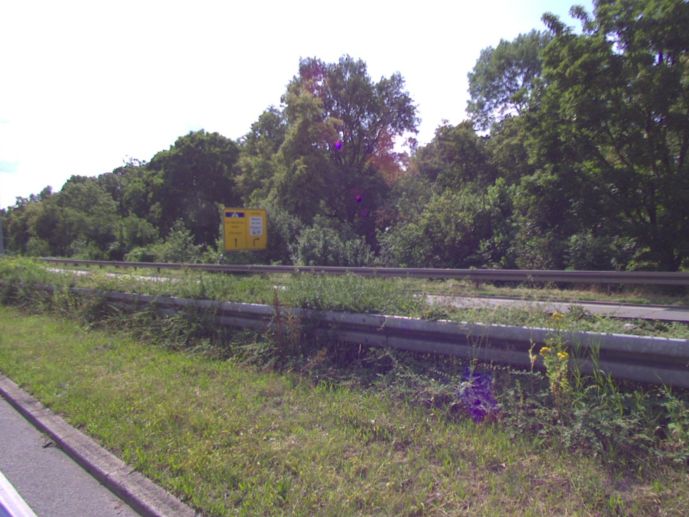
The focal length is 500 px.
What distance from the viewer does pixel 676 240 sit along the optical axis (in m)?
14.5

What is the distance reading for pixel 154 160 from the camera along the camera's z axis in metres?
81.6

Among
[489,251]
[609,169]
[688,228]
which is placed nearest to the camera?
[688,228]

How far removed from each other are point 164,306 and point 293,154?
28235mm

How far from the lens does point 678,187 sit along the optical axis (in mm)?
13687

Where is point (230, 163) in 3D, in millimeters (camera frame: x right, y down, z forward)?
(-14837, -12157, 66229)

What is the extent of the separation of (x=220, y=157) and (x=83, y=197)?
25.9 metres

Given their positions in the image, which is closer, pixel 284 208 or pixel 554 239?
pixel 554 239

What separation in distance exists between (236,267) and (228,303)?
19.7 metres

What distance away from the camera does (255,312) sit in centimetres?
590

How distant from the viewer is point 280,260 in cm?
2935

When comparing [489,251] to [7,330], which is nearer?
[7,330]

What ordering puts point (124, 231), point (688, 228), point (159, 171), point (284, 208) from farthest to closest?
point (159, 171), point (124, 231), point (284, 208), point (688, 228)

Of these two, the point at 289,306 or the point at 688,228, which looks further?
the point at 688,228

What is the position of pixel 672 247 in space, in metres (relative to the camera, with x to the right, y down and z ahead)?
(10.30, -0.33, 14.99)

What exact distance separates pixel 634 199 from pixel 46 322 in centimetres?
1555

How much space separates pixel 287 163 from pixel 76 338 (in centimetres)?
2748

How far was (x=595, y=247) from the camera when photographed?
14.4 metres

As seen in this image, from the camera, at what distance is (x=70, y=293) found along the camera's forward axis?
10.2m

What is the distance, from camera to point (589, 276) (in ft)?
44.4

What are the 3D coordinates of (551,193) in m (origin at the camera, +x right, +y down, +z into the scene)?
(7.05, -2.14, 16.48)

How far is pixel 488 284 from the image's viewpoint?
1915cm

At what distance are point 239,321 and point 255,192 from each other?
152 feet
